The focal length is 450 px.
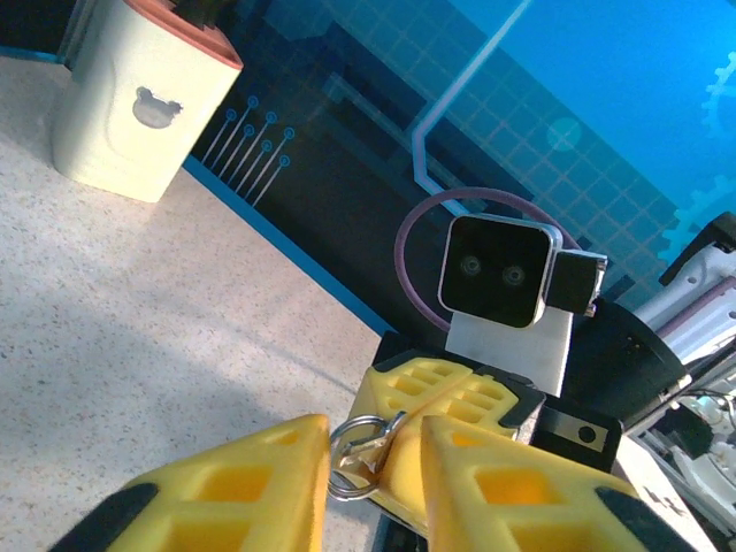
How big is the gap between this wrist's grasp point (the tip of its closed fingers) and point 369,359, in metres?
0.530

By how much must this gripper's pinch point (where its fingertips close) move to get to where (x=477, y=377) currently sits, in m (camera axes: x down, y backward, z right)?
(0.001, -0.063, 0.037)

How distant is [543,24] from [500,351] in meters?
0.541

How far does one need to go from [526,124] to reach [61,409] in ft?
1.981

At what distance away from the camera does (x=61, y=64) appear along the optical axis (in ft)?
2.169

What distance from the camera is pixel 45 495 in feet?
0.886

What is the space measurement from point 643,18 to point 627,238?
27.6 cm

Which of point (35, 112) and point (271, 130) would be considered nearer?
point (35, 112)

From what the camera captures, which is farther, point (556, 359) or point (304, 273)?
point (304, 273)

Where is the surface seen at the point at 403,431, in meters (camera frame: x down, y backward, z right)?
(0.039, -0.112, 0.009)

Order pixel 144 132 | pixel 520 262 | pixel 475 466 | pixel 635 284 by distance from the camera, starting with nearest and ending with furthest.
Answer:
pixel 475 466 < pixel 520 262 < pixel 144 132 < pixel 635 284

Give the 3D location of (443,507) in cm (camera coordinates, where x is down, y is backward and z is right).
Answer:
(3.8, -7.3, 1.2)

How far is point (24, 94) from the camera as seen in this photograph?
54.9cm

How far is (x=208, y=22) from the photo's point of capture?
1.680ft

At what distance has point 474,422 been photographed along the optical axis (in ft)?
0.424

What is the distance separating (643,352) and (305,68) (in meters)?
0.592

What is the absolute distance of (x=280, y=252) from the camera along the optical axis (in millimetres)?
675

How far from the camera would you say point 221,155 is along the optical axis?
2.388 ft

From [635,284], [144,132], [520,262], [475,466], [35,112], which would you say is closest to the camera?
[475,466]

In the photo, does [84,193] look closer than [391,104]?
Yes

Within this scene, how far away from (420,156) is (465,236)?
1.632 feet

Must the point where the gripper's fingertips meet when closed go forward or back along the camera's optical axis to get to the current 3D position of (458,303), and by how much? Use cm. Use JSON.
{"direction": "forward", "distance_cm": 9.7}

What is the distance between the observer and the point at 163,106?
1.551ft

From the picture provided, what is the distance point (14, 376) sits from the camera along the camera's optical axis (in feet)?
1.007

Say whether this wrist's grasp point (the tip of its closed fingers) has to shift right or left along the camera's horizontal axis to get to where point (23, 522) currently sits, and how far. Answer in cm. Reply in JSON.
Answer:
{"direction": "left", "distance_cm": 19.9}

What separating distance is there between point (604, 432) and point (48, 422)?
33.5 cm

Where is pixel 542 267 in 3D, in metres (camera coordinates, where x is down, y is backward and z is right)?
(-0.003, -0.172, 0.067)
